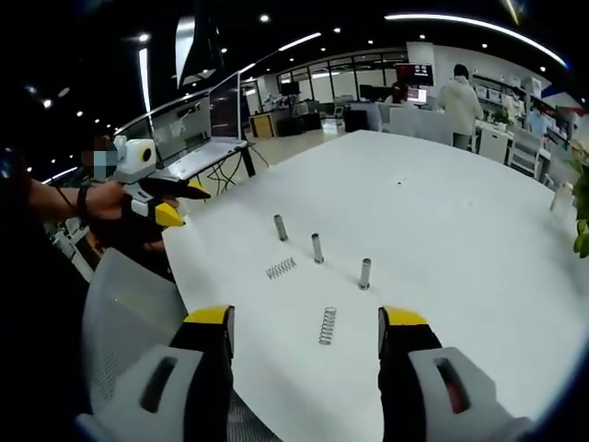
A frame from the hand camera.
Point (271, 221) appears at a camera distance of forty-six centimetres.
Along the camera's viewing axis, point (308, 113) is four hundred sixty-three centimetres out.
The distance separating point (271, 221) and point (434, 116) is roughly one hundred twenty-seven centimetres.
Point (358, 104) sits four hundred three centimetres from the camera.
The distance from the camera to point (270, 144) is four hundred thirty-one centimetres.
